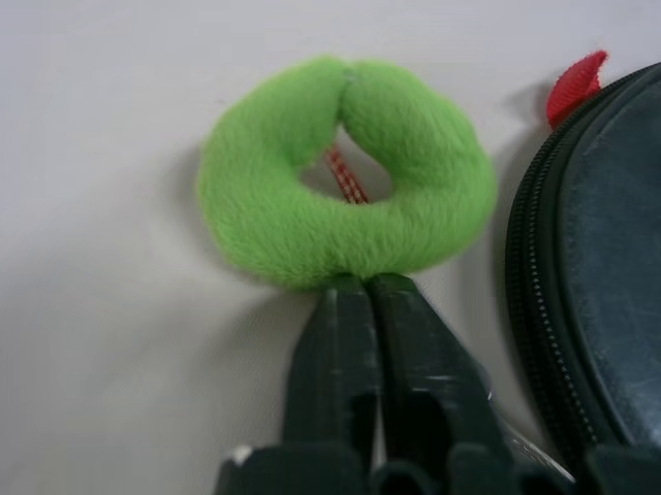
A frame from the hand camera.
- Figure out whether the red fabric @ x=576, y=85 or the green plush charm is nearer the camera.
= green plush charm
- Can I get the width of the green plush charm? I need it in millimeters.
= 67
